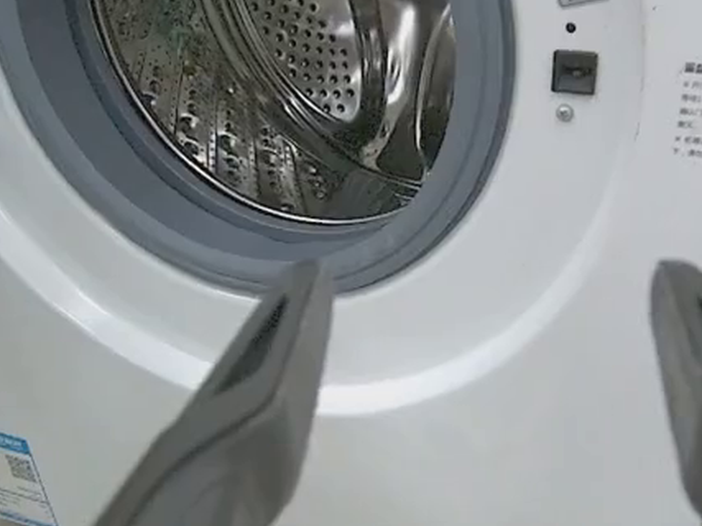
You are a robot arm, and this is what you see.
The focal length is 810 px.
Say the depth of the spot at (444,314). 485 mm or so.
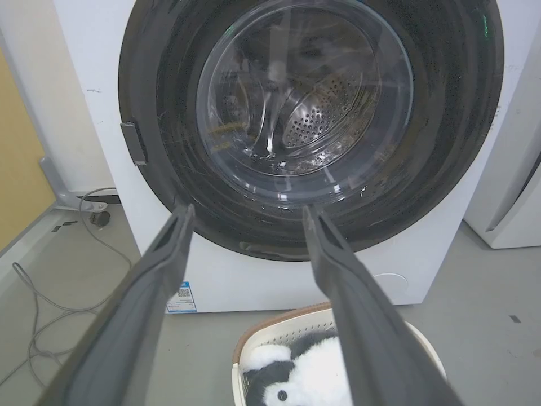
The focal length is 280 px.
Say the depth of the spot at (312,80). 397 mm or so.
